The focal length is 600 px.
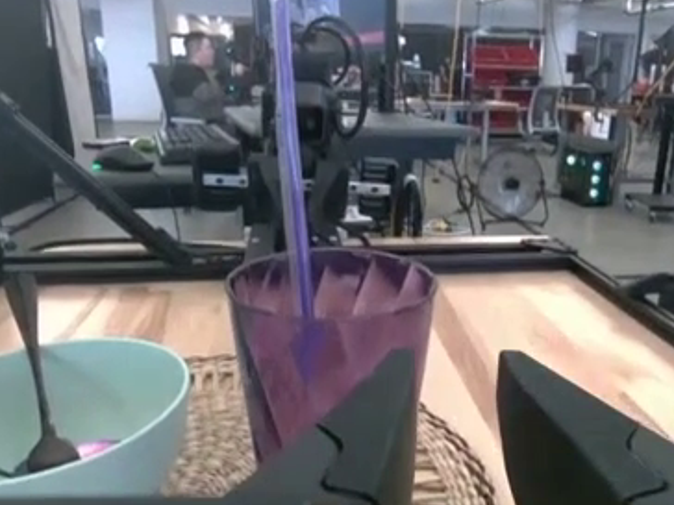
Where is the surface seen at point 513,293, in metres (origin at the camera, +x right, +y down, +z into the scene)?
(0.217, 0.050, 0.711)

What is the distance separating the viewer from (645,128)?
4989 millimetres

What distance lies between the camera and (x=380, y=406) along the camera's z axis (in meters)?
0.078

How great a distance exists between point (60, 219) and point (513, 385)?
3890 millimetres

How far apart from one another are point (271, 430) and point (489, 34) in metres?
5.391

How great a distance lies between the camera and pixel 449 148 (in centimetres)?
123.7

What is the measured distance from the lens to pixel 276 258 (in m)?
0.290

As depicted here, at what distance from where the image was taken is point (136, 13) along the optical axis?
503.2cm

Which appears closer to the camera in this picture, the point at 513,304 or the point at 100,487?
the point at 100,487

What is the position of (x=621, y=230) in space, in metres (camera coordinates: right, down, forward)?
(2.226, -0.175, 4.461)

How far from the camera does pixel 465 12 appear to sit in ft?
17.052

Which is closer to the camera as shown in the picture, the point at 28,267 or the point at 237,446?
the point at 237,446

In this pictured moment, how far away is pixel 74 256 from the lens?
80.0cm

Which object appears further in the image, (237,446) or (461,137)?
(461,137)

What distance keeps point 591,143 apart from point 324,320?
522.2 cm

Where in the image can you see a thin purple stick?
(289,156)

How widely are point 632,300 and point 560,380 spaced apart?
635 mm

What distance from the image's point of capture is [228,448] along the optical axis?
1.347 ft
